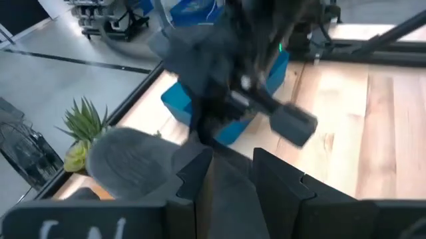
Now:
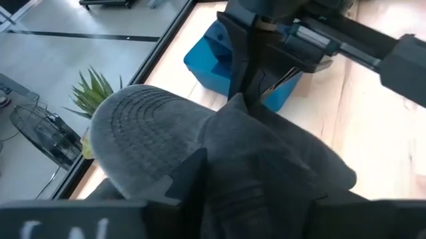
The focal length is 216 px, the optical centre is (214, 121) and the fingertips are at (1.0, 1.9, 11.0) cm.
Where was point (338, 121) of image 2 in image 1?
[276, 154]
